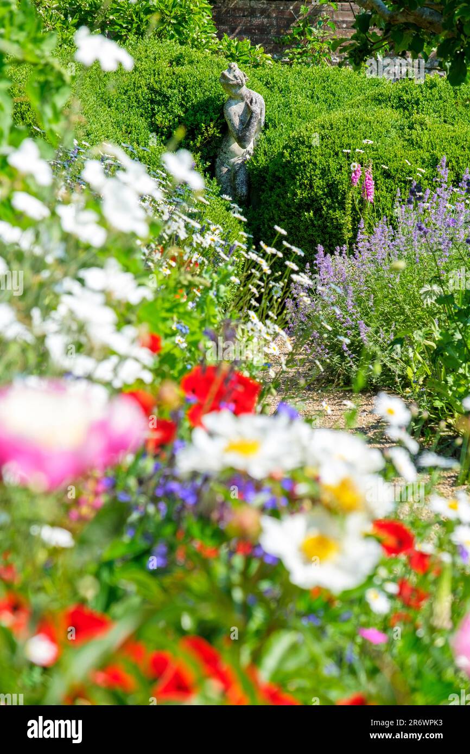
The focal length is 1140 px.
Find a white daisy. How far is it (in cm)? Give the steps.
Position in the image: (243, 444)
Opposite edges: (178, 453), (302, 440)
Apparent span = √((302 - 178)² + (453 - 440)²) = 125 px
Real span ≈ 9.6 cm
Depth = focal length × real span / apparent span = 1140 × 9.6 / 125 = 87.6 cm
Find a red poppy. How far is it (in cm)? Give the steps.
Position in the image: (218, 391)
Opposite edges: (183, 390), (259, 393)
Apparent span = √((259 - 183)² + (393 - 390)²) = 76 px
Real span ≈ 7.1 cm
Depth = focal length × real span / apparent span = 1140 × 7.1 / 76 = 106.5 cm
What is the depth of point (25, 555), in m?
0.888
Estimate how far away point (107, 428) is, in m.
0.840
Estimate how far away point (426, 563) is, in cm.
97.8
